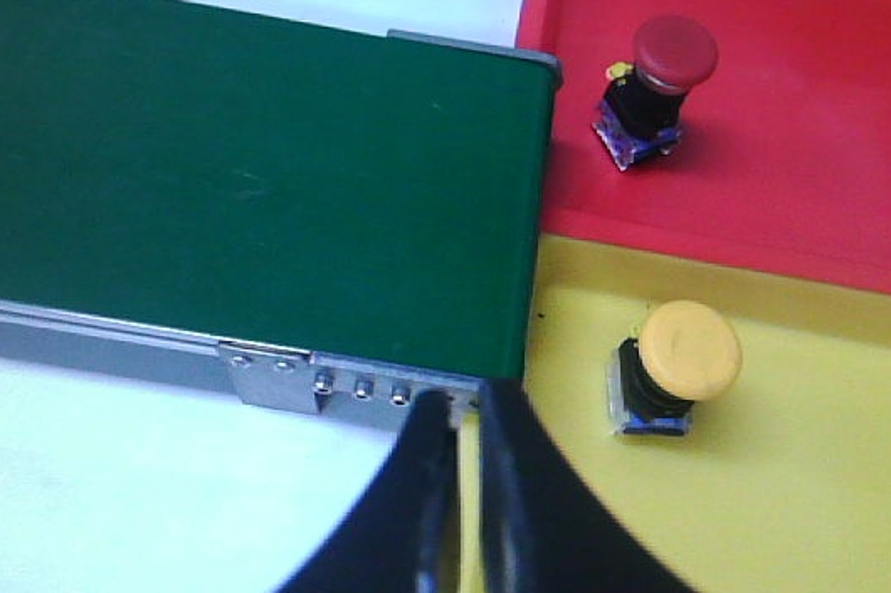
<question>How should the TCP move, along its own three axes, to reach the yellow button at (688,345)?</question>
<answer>right 8.0 cm, down 7.9 cm and forward 17.5 cm</answer>
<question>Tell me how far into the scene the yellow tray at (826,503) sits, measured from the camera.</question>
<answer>35.3 cm</answer>
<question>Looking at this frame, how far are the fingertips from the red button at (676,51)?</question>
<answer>28.7 cm</answer>
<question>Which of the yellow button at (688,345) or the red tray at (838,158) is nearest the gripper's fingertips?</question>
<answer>the yellow button</answer>
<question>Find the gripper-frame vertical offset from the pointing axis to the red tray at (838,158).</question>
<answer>down 5.1 cm</answer>
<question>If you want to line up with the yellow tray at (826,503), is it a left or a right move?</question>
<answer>right</answer>
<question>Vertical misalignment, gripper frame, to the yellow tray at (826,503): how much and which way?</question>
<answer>down 16.4 cm</answer>
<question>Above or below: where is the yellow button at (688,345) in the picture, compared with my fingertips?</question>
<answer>above</answer>
